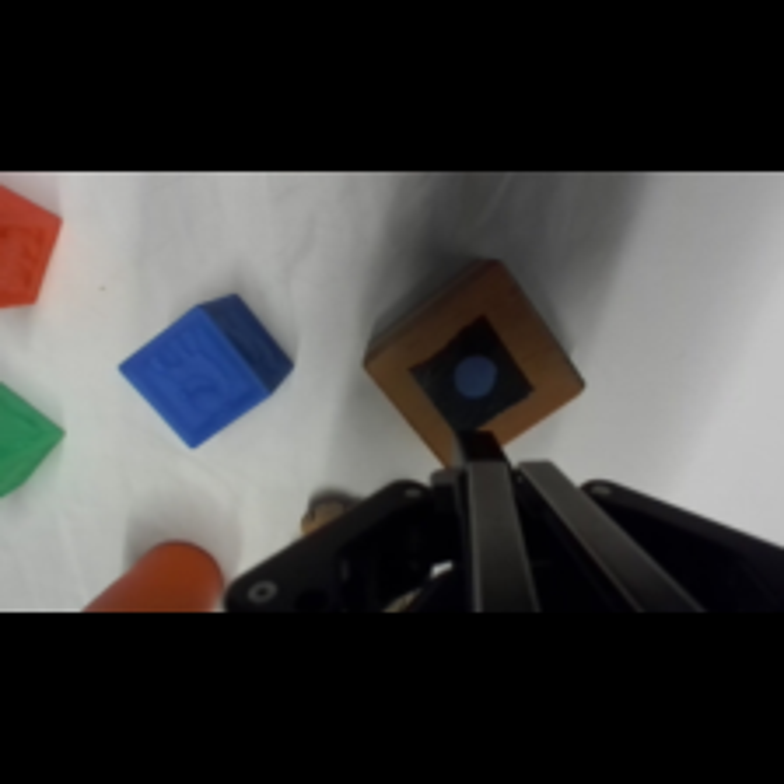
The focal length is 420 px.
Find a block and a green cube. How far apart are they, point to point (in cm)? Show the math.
Block: at (215, 362), depth ≈ 21.5 cm
Green cube: at (29, 435), depth ≈ 25.9 cm
Offset in the image plane ≈ 13.8 cm
Depth offset = 25.9 - 21.5 = 4.4 cm
Distance = √(offset in the image plane² + depth offset²) = √(13.8² + 4.4²) = 14.5 cm
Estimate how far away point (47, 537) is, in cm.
30.2
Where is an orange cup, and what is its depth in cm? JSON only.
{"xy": [173, 579], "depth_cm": 26.7}
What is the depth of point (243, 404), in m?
0.220
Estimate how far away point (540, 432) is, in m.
0.277
